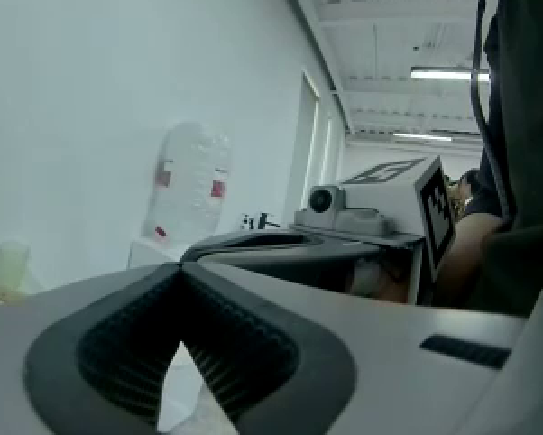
Q: how far away is point (368, 116) from the camera in this shot
Give it in mm. Reply in plain English.
A: The distance from the camera to point (368, 116) is 4105 mm.
Q: Point (56, 18) to point (368, 116), how far, in mm? Reply in plain English.
A: The distance separating point (56, 18) and point (368, 116) is roughly 4327 mm.
Q: Checking: how far is point (118, 210) from point (365, 150), in mm? Reply in plain English.
A: Going straight from point (118, 210) to point (365, 150) covers 4130 mm.
Q: Point (374, 197) to point (35, 67), how far, in mm? Reply in plain English.
A: From point (374, 197) to point (35, 67) it is 791 mm.
Q: Note to self: check how much farther point (365, 150) is from the camera than point (35, 67). Give it in mm. Reply in plain English.
A: The depth of point (365, 150) exceeds that of point (35, 67) by 3903 mm.
